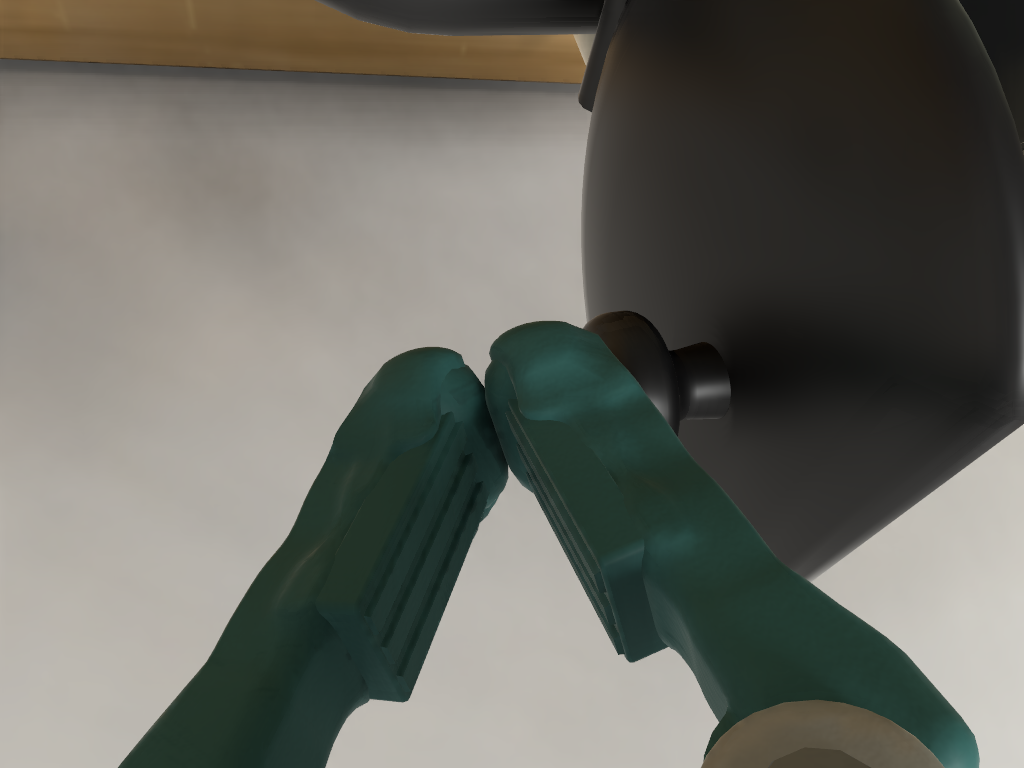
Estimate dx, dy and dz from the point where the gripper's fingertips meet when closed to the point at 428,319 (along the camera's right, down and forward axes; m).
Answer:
(-0.033, -0.029, 0.255)

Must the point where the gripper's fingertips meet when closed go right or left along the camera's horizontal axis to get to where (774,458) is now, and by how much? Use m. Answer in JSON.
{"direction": "right", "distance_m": 0.038}

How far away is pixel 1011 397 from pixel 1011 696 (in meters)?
0.301

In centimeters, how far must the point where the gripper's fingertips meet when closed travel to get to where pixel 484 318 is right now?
26.2

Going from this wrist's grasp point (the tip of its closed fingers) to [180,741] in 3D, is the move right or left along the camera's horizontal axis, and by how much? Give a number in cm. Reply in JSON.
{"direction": "left", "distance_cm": 2.8}

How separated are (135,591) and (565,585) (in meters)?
0.148

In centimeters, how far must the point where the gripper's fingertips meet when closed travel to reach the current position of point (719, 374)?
3.3

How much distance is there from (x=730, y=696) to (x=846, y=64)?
0.228ft

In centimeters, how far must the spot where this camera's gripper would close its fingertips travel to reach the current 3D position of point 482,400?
1.0

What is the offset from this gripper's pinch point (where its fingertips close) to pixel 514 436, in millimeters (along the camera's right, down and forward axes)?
(2, 5, -12)

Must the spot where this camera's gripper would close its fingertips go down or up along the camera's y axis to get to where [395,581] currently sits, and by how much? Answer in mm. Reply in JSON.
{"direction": "down", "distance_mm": 19}

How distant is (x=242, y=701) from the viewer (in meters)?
0.083

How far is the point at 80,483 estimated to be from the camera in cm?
31.9

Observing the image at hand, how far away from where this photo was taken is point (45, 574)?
0.301 m

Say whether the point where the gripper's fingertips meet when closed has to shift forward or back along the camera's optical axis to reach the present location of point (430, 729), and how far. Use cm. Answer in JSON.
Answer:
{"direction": "forward", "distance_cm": 17.2}

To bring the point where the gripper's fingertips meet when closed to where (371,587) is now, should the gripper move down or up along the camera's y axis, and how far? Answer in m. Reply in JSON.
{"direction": "down", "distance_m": 0.019}

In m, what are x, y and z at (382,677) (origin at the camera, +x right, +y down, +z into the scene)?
(-0.013, 0.031, 0.094)

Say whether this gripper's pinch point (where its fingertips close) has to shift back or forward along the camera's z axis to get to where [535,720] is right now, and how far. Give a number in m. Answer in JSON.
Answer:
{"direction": "forward", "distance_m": 0.179}

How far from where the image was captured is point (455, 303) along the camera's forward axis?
385 mm

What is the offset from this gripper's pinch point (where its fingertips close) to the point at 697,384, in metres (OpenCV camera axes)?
(0.029, -0.002, 0.006)
